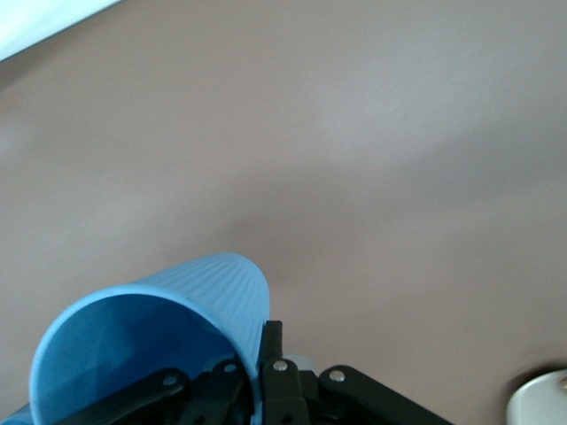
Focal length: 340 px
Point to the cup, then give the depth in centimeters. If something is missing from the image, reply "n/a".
151,346, 18.2 centimetres
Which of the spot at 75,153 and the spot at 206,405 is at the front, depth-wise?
The spot at 206,405
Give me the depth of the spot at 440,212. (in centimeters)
40.7 centimetres
